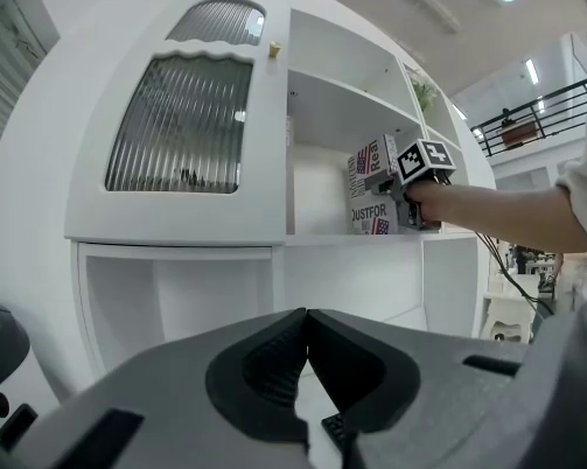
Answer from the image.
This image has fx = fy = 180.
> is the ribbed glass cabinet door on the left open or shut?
shut
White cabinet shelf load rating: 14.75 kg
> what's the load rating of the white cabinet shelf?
The white cabinet shelf is rated for 14.75 kg.
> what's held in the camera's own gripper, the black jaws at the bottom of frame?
nothing
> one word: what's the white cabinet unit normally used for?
storage
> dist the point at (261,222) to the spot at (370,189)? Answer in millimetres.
343 mm
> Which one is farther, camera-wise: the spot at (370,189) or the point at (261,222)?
The more distant is the spot at (370,189).
